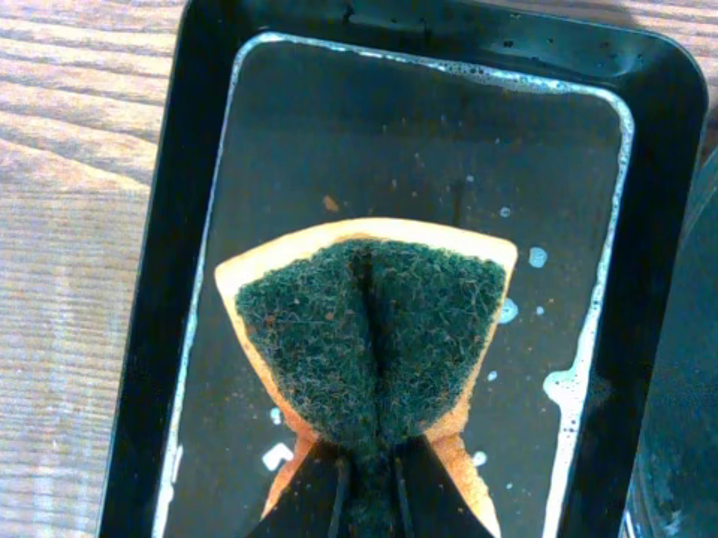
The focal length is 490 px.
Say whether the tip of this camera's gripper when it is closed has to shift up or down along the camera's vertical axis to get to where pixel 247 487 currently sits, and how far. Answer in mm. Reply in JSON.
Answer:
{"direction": "down", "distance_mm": 62}

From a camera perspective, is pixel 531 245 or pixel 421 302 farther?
pixel 531 245

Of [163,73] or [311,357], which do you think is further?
[163,73]

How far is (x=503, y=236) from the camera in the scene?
0.20 metres

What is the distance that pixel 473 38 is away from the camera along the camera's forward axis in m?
0.18

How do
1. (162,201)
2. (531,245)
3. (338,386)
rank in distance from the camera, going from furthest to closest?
1. (531,245)
2. (162,201)
3. (338,386)

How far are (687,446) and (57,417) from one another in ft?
0.91

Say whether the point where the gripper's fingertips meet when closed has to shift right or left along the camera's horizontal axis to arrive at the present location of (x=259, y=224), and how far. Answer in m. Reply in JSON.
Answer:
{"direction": "left", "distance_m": 0.044}

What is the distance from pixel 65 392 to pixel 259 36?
0.584 feet

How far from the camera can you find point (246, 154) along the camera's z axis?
0.681ft

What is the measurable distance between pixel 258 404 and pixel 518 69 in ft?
0.59

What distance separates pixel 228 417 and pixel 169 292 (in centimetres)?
6.1

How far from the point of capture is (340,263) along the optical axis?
0.292ft

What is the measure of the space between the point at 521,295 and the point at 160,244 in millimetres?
145

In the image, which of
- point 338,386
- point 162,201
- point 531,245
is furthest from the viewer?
point 531,245

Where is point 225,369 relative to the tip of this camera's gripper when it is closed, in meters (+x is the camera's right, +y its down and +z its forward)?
(-0.059, 0.010, 0.116)

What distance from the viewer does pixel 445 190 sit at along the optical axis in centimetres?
20.5

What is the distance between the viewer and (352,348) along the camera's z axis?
84mm

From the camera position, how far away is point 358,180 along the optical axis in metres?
0.21

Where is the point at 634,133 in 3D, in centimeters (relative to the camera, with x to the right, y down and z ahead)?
(11.5, -5.6, 19.8)

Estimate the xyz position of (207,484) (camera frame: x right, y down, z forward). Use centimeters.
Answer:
(-6.6, 9.5, 21.3)

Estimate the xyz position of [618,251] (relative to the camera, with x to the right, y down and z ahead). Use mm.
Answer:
(108, -7, 199)

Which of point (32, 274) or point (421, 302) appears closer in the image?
point (421, 302)

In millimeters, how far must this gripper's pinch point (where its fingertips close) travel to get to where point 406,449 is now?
20

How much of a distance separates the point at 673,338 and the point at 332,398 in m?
0.18

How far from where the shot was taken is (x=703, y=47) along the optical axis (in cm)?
20.1

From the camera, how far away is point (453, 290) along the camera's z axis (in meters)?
0.09
